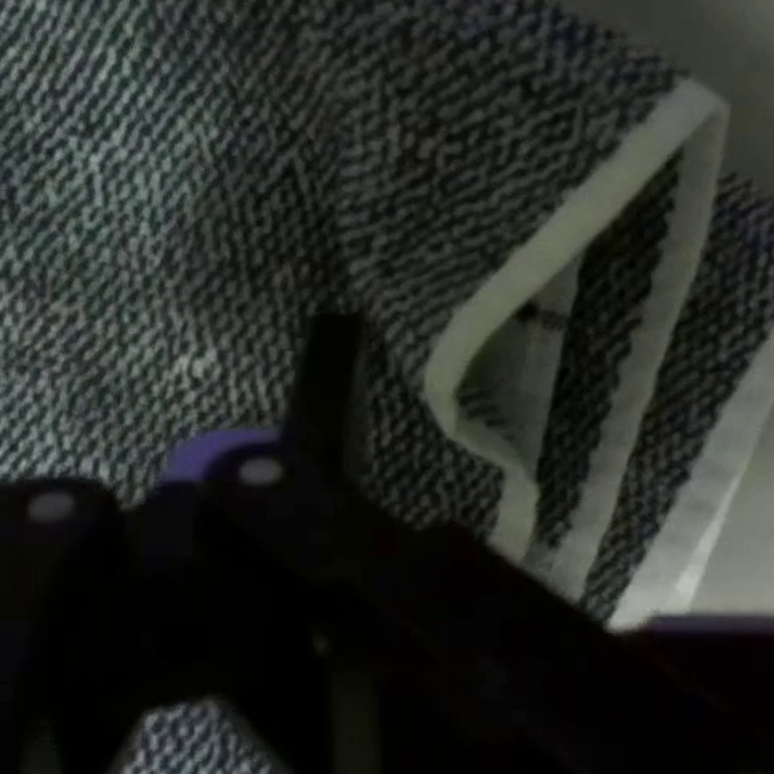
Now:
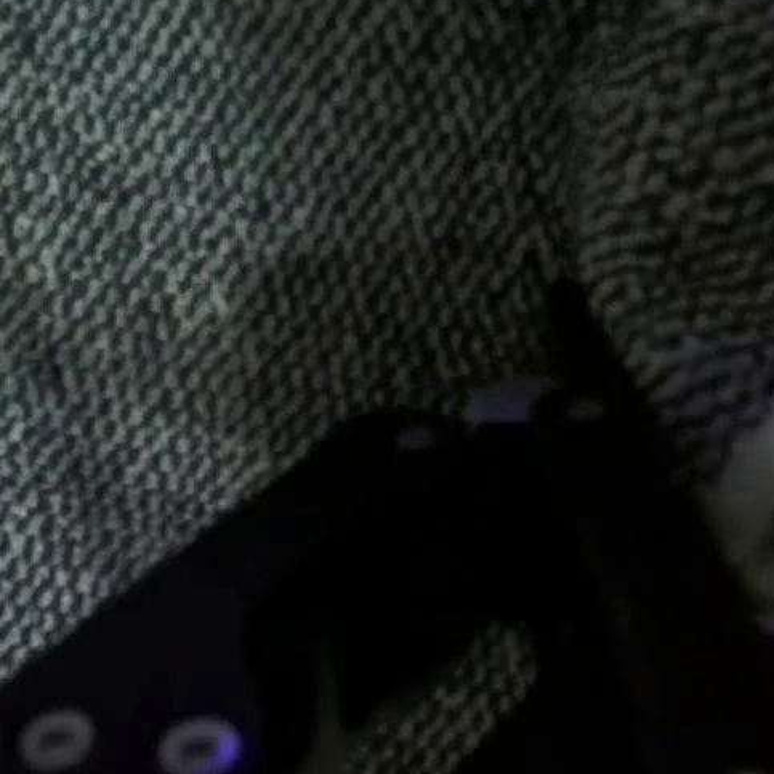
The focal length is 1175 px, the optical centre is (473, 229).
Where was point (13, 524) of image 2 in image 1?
out of view
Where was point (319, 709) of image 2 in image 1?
on the gripper
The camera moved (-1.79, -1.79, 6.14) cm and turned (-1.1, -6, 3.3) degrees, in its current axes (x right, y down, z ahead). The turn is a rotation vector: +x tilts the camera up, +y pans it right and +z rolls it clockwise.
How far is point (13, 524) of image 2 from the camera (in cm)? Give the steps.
In image 1: out of view, so can't triangulate
Depth ≈ 17.2 cm
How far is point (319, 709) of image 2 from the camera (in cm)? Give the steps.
In image 1: it moves with the camera, so can't triangulate
Depth ≈ 10.0 cm
